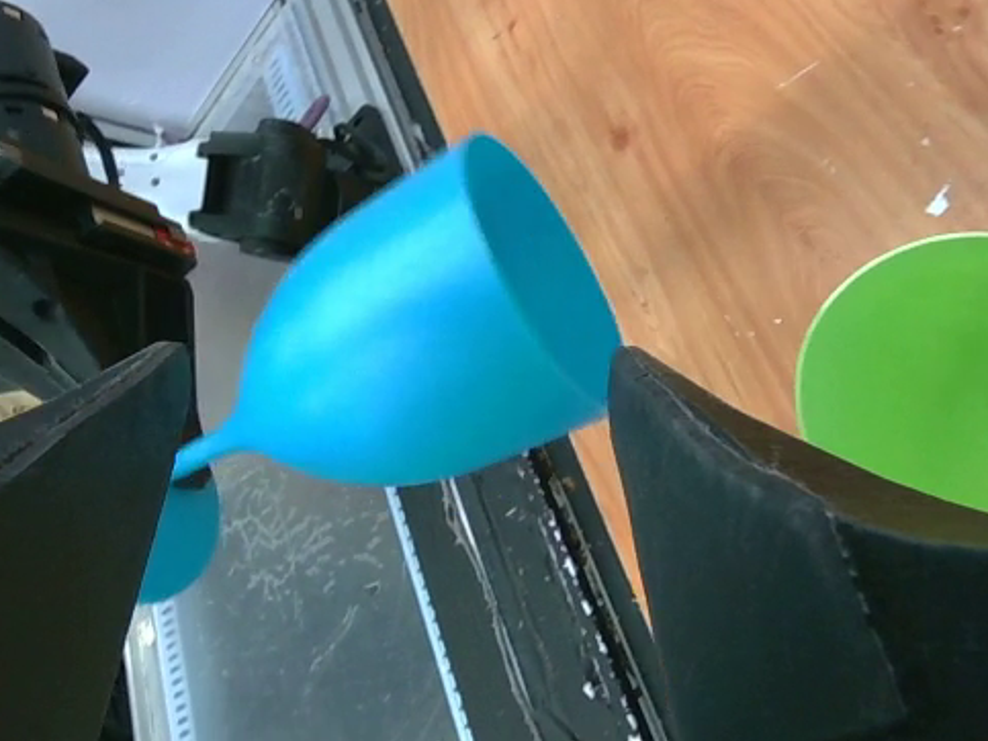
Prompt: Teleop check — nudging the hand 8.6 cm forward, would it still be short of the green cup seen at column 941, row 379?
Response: No.

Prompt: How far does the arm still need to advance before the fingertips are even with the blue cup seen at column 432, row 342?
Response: 2.7 cm.

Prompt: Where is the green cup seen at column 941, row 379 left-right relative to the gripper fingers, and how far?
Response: 16.5 cm to the right.

